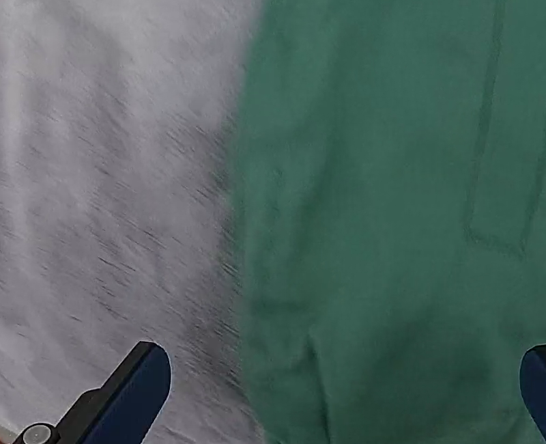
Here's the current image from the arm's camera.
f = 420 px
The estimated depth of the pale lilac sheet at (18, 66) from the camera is 20.2 cm.
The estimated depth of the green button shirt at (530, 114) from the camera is 16.0 cm.
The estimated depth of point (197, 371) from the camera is 19.8 cm.
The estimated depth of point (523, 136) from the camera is 16.1 cm.
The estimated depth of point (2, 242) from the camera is 20.7 cm.
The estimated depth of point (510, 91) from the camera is 16.0 cm.
